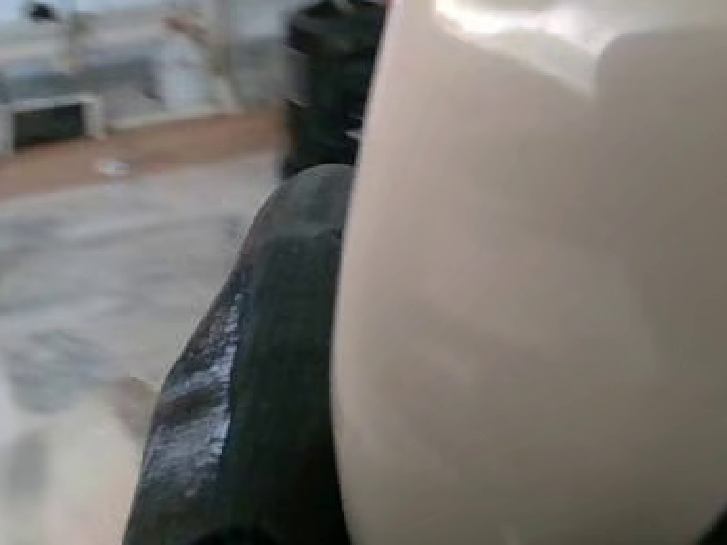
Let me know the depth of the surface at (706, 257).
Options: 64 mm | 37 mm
64 mm
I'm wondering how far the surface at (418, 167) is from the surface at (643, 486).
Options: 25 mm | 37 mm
37 mm
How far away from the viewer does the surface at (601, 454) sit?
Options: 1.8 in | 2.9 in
2.9 in
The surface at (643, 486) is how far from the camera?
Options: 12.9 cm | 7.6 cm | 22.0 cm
7.6 cm
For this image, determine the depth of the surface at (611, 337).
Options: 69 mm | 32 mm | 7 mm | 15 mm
69 mm
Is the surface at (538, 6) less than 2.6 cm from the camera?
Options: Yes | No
No
